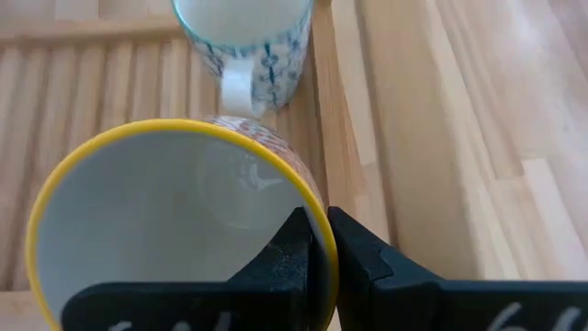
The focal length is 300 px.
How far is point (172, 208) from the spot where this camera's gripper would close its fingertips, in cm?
6.4

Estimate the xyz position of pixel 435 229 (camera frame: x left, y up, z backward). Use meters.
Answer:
(-0.117, -0.050, -0.241)

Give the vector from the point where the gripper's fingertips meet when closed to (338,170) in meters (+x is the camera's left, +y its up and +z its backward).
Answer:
(-0.030, 0.016, -0.146)

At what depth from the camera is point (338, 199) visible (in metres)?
0.247

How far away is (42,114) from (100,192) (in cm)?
25.3

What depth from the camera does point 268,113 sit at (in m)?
0.270

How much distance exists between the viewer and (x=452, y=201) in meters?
0.247

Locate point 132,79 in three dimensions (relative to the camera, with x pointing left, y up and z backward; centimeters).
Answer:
(15.0, 8.4, -28.1)

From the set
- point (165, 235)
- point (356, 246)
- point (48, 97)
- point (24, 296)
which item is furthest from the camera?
point (48, 97)

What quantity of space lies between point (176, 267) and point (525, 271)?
0.846 ft

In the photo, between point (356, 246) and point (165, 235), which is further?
point (165, 235)

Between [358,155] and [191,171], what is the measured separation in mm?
165

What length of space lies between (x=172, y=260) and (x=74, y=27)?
0.304 meters

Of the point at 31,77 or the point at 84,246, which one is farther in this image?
the point at 31,77

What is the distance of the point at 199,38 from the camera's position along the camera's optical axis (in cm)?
17.9

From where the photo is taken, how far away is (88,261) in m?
0.093

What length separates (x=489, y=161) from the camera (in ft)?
0.840

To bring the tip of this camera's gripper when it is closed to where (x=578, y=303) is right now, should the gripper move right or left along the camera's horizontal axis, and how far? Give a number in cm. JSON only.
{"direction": "right", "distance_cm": 2.4}

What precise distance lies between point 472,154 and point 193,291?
28.2 cm

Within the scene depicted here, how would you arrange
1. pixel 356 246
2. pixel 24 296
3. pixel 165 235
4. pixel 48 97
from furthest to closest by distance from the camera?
pixel 48 97
pixel 24 296
pixel 165 235
pixel 356 246

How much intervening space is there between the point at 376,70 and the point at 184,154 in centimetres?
22.2

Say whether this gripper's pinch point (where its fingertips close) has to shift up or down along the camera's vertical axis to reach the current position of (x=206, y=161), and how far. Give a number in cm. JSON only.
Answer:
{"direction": "up", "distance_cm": 2.1}

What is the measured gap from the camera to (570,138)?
26.1 cm

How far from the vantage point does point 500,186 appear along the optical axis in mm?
250

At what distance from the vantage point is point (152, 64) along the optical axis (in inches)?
11.20

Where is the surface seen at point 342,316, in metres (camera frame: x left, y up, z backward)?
(-0.014, -0.042, -0.085)
